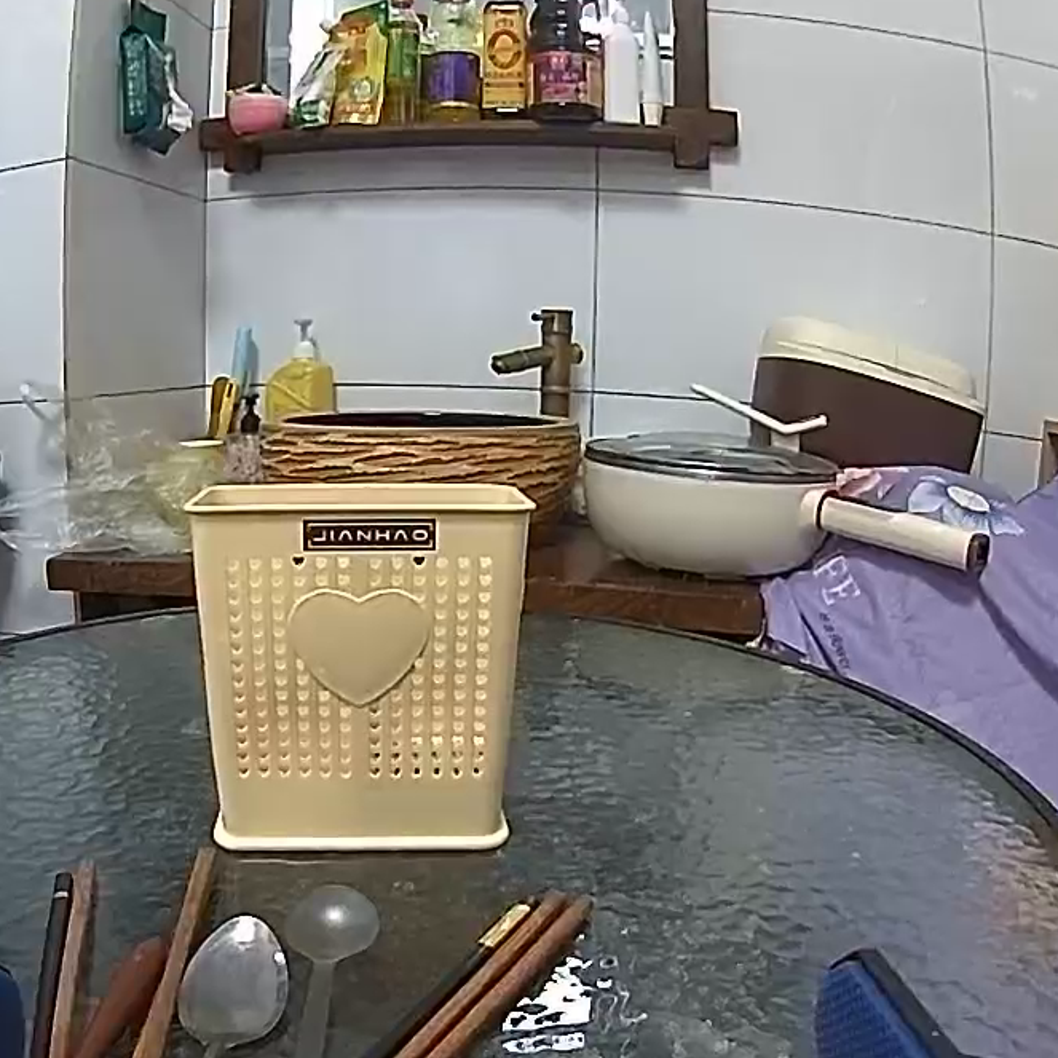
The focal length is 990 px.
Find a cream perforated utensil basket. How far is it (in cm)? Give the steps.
Pixel: (356, 613)
Edge pixels: (205, 667), (513, 667)
Apparent span = 513 - 205 = 308 px
Real span ~ 13.1 cm
Distance = focal length * real span / apparent span = 990 * 13.1 / 308 = 42.1 cm
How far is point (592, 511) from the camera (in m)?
1.059
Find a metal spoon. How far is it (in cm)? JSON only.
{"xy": [233, 994], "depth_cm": 31.6}
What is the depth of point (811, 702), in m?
0.646
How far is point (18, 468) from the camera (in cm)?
112.9
